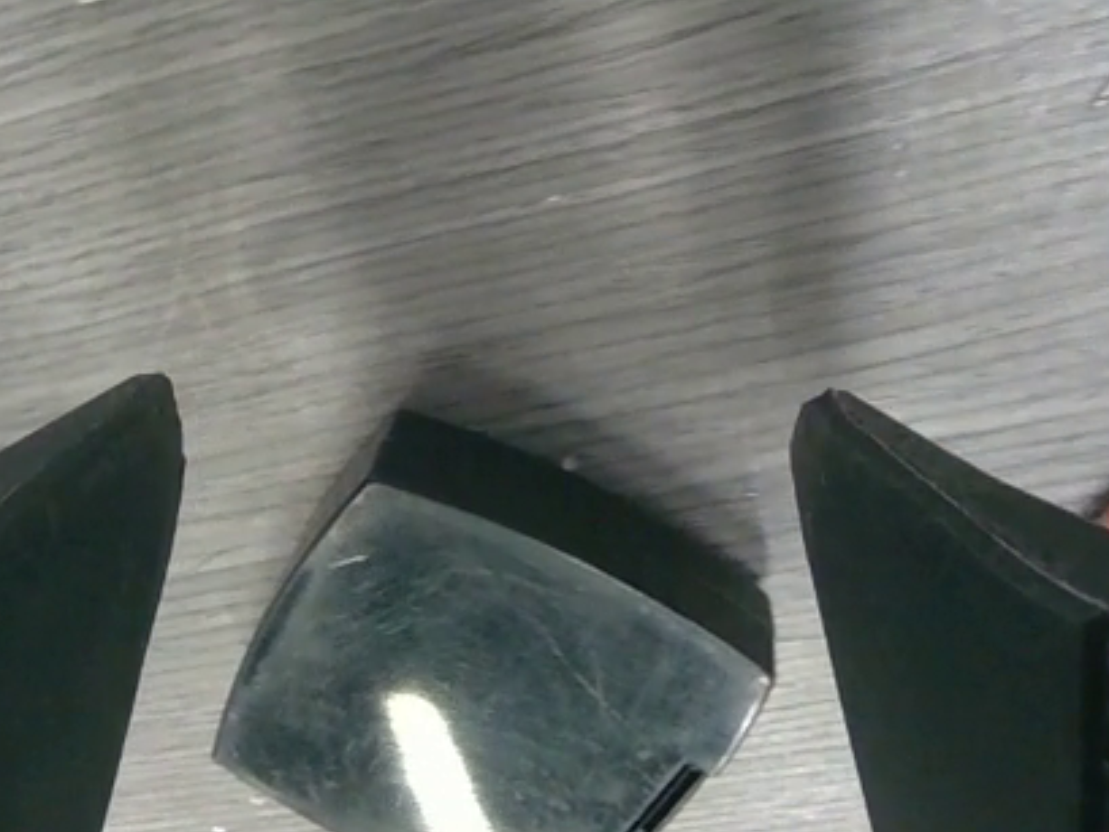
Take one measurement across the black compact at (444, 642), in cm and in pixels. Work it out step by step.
Real span ≈ 6.5 cm
Edge pixels: (296, 561), (700, 782)
Span in pixels = sqrt((700 - 296)^2 + (782 - 561)^2) = 460 px
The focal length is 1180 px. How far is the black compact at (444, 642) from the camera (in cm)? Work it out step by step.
Distance = focal length * real span / span in pixels = 1180 * 6.5 / 460 = 16.7 cm
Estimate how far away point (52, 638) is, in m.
0.108
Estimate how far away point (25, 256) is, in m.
0.166
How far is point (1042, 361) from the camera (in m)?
0.153
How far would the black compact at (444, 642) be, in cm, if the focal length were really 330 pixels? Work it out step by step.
Distance = focal length * real span / span in pixels = 330 * 6.5 / 460 = 4.7 cm
